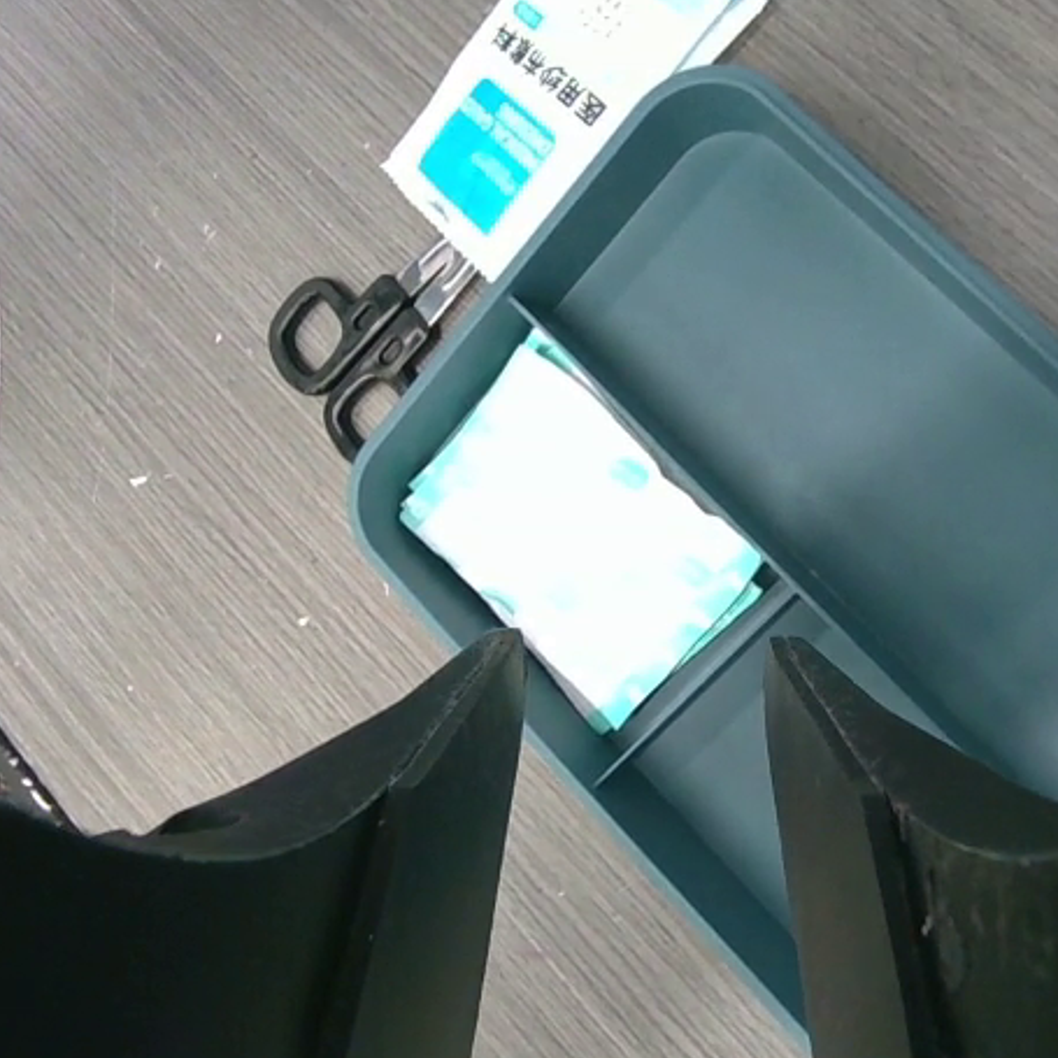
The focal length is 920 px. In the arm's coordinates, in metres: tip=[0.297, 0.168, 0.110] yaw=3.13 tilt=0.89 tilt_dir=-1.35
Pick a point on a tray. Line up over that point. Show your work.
Tray: at (975, 524)
Where the gripper would land: (742, 608)
Error right in the picture: about 0.057 m
Error up in the picture: about 0.022 m
Picture right, in the arm's axes = (cos(yaw), sin(yaw)) = (cos(3.13), sin(3.13)) = (-1.000, 0.012)
Picture up, in the arm's axes = (-sin(yaw), cos(yaw)) = (-0.012, -1.000)
Move = error right * picture right + error up * picture up = 0.057 * (-1.000, 0.012) + 0.022 * (-0.012, -1.000) = (-0.057, -0.021) m
Goal = tip + move = (0.297, 0.168) + (-0.057, -0.021) = (0.240, 0.147) m
Length of the move = sqrt((-0.057)^2 + (-0.021)^2) = 0.061 m
Lined up already (within 0.02 m)? 0.061 >= 0.02, so no
